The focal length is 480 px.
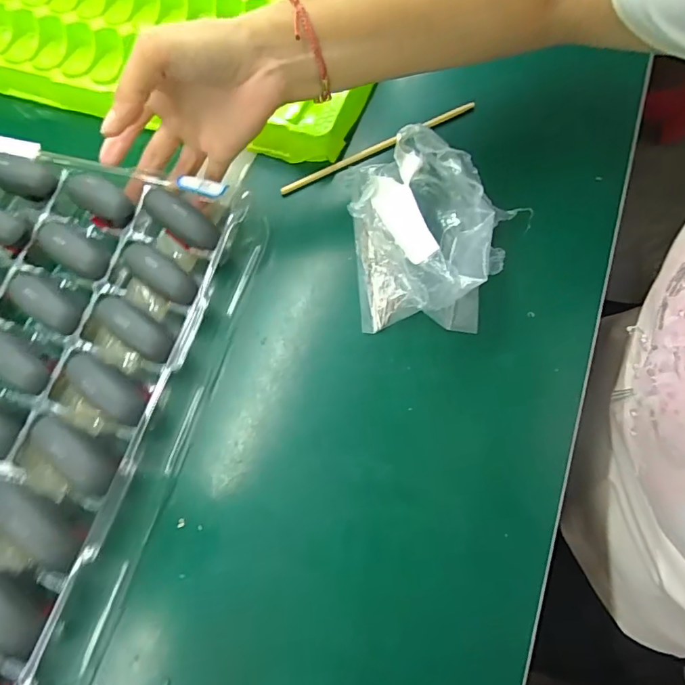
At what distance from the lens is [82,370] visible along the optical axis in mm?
298

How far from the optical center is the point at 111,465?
29.1cm

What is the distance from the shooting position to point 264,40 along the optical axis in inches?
11.33

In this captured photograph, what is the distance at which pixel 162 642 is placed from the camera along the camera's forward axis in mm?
278

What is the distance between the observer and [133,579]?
28.7 centimetres

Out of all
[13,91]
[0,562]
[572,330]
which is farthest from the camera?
[13,91]

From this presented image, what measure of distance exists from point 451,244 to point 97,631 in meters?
0.34

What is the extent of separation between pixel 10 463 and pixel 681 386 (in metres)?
0.39

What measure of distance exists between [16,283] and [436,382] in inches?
11.82

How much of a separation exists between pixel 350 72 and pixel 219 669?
1.238 feet

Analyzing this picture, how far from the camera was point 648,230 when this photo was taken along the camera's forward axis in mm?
1255

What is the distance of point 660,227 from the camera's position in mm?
1237

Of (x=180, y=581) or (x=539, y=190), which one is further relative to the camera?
(x=539, y=190)

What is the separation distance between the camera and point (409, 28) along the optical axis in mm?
307

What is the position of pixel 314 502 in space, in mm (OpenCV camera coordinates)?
(-18, 103, 305)

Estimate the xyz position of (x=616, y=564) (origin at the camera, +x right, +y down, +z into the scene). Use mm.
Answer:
(221, 180, 385)

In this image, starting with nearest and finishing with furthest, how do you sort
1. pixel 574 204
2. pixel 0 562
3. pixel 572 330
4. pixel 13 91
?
pixel 0 562
pixel 572 330
pixel 574 204
pixel 13 91

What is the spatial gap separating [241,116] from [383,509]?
27.3 cm

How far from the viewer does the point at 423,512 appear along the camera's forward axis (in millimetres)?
300

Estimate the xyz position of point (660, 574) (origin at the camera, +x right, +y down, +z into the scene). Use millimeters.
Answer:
(236, 172, 353)

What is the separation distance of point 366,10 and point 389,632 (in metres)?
0.38

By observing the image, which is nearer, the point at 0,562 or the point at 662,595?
the point at 0,562
